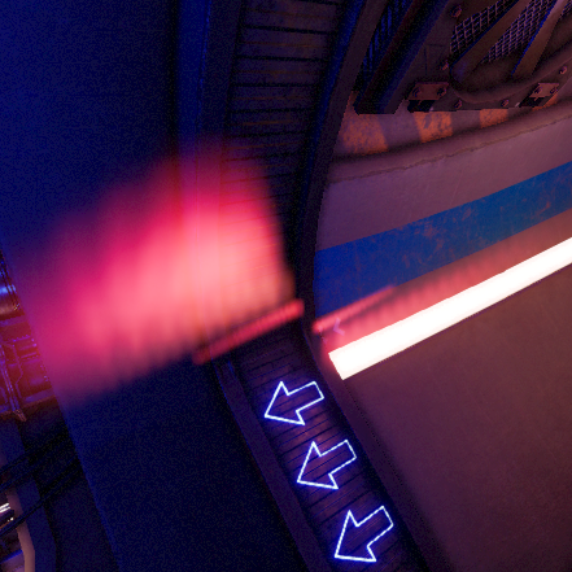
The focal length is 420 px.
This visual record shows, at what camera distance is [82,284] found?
6781 mm

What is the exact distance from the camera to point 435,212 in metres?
10.9

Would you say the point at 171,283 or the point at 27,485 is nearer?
the point at 171,283

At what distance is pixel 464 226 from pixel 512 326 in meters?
3.28

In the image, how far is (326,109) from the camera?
22.0ft

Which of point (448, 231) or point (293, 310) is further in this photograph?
point (448, 231)

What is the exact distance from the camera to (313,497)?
7590mm

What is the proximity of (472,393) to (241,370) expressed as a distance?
6294 millimetres

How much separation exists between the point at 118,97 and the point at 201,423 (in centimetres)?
545

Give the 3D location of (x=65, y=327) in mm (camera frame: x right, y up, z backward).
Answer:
(-3533, -701, -6864)

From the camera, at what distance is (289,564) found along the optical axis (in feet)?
22.6

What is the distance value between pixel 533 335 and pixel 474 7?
9.08 metres

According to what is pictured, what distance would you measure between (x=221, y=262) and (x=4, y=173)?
10.9ft

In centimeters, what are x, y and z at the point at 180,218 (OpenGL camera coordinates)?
(-175, 110, -723)

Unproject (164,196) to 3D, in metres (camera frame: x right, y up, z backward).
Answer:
(-1.94, 1.40, -6.93)

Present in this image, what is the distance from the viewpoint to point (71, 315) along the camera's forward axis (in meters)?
6.87

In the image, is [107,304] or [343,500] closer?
[107,304]

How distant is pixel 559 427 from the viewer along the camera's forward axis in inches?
414

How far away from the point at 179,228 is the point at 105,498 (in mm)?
4609

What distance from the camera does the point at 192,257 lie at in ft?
23.9

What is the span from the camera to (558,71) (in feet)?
28.6

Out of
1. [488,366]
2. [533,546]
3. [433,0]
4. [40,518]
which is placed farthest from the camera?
[488,366]

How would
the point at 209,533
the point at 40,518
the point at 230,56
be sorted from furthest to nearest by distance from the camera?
1. the point at 40,518
2. the point at 209,533
3. the point at 230,56
